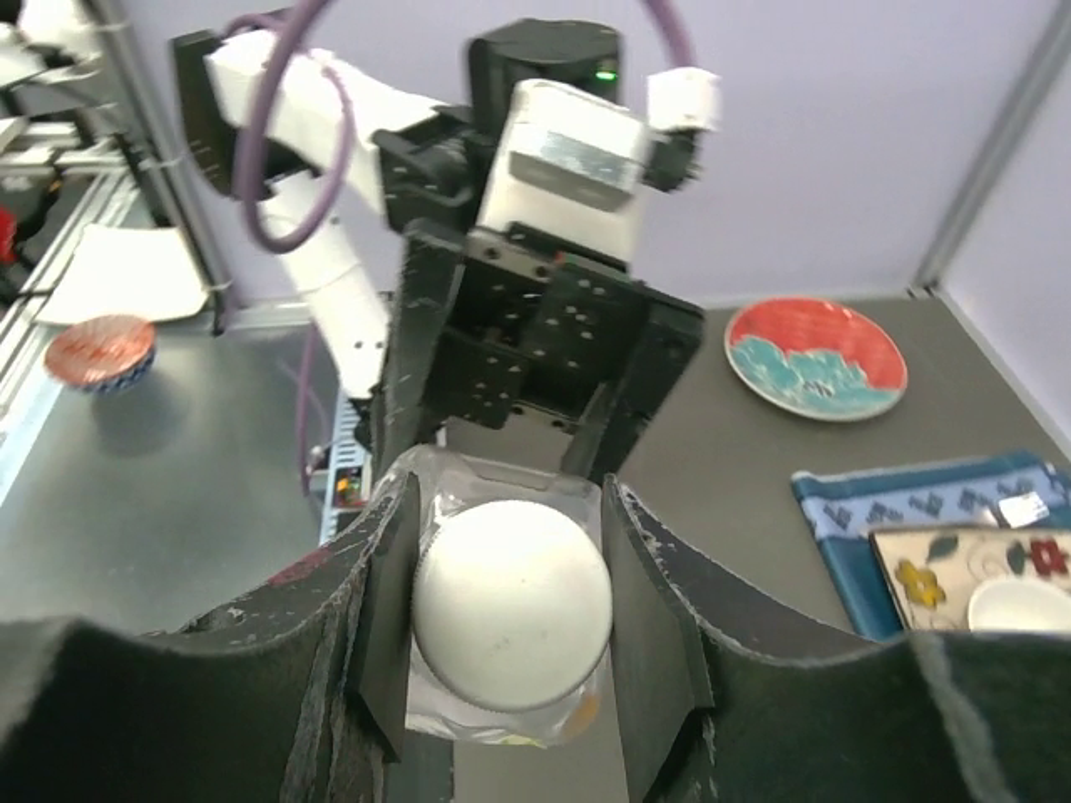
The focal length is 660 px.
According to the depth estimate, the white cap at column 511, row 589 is twelve centimetres from the camera.
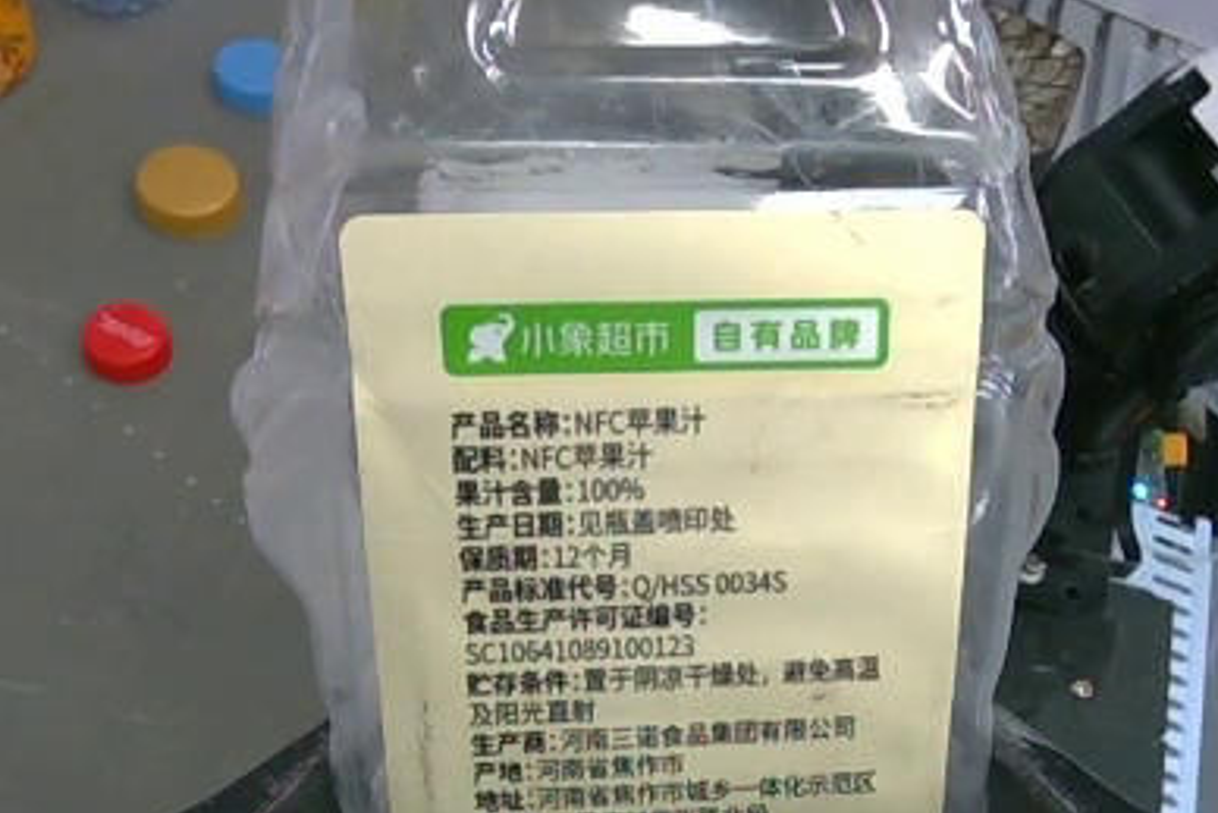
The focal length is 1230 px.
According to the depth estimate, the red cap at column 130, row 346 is forty-four centimetres from the camera.
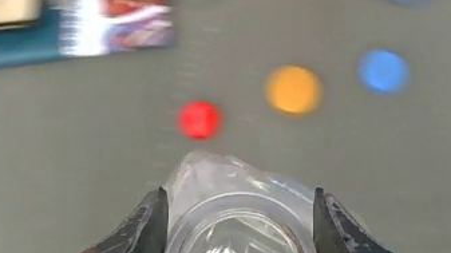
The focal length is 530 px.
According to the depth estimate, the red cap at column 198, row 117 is forty-two centimetres from the camera.
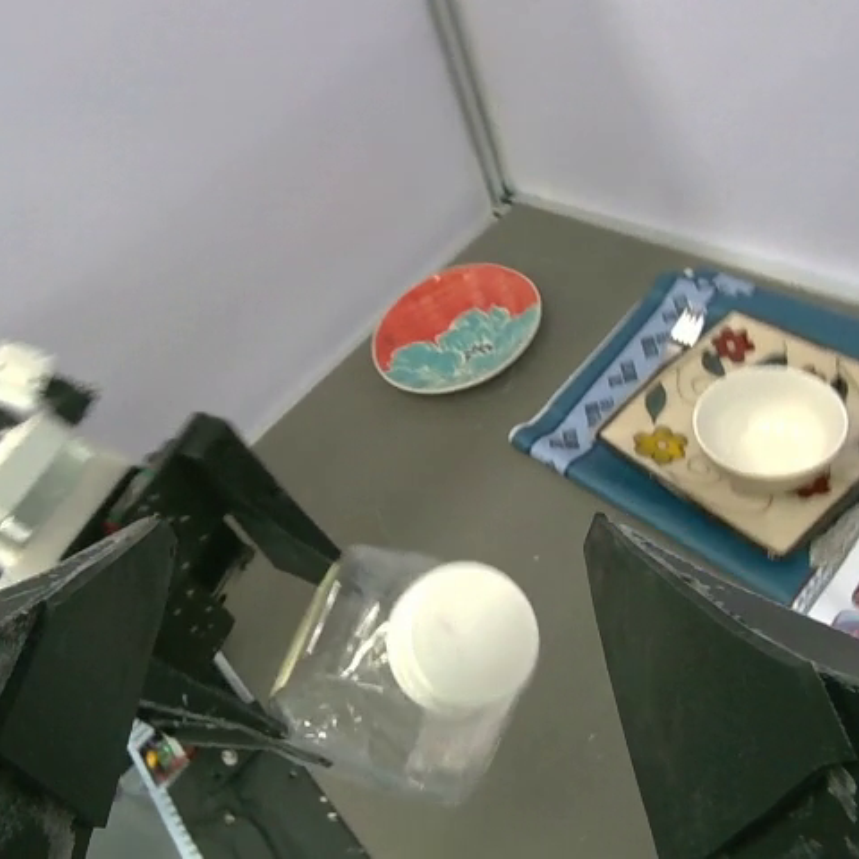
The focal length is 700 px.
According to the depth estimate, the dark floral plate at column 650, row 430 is sixty-nine centimetres from the camera.
